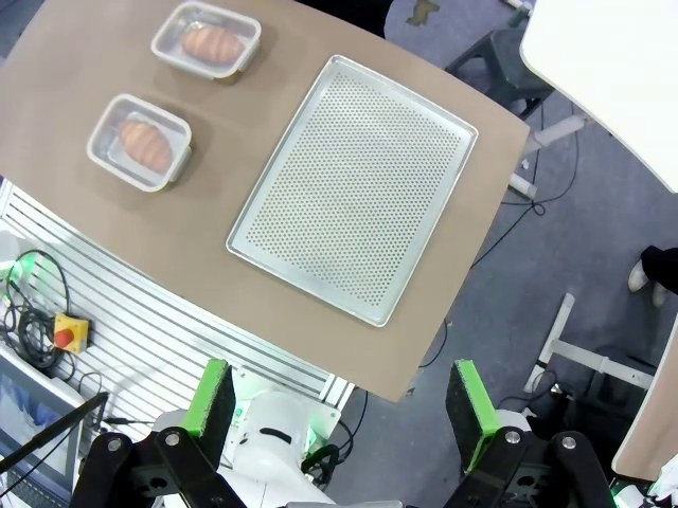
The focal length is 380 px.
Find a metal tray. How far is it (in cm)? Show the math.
Pixel: (355, 191)
Edge pixels: (276, 148), (433, 230)
Size in pixels = sqrt((433 - 276)^2 + (230 - 148)^2) = 177 px
Real size: about 30.9 cm
Depth = focal length * real size / size in pixels = 380 * 30.9 / 177 = 66.3 cm
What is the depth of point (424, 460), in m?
1.612
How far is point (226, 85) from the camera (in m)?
0.633
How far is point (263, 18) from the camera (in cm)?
63.3
